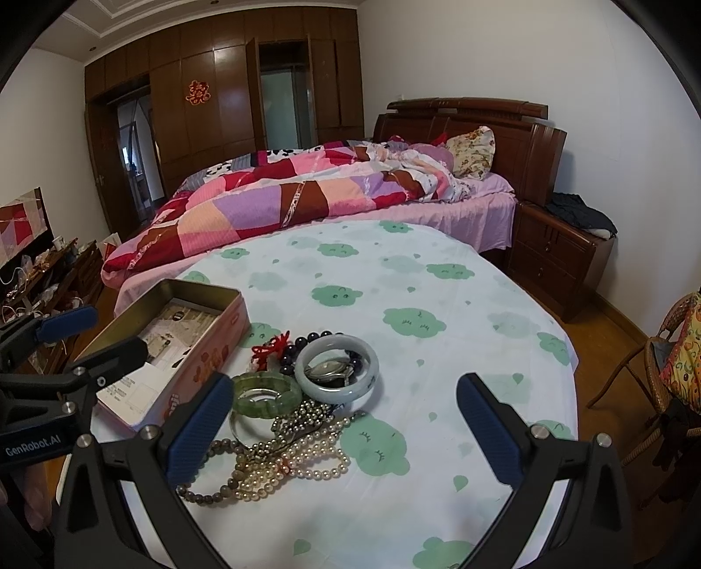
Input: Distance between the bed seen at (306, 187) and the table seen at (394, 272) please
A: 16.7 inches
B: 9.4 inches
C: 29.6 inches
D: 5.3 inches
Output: C
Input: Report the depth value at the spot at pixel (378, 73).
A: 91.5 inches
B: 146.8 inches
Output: A
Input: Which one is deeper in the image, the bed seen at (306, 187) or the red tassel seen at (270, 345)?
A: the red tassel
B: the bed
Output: B
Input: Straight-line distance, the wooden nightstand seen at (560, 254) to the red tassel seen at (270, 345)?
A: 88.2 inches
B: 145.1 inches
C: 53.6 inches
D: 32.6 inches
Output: C
